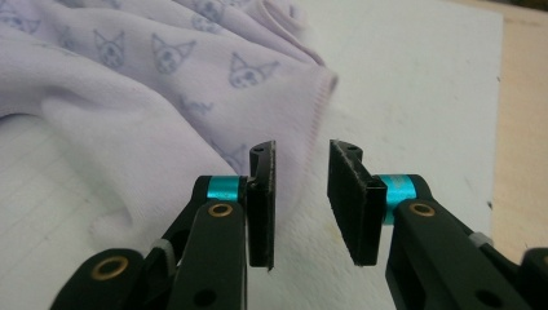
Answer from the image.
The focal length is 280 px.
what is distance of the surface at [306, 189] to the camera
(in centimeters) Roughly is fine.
roughly 16 cm
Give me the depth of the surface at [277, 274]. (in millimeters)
roughly 130 mm
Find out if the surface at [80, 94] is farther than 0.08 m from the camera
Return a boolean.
true
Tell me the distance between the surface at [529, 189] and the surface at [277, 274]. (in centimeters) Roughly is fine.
roughly 15 cm
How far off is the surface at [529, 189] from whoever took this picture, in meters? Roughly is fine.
roughly 0.16 m
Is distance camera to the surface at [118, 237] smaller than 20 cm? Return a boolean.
true
